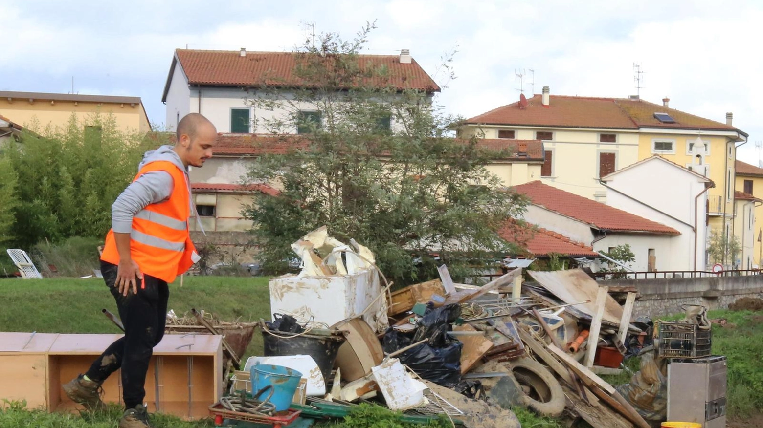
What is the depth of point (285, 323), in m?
7.840
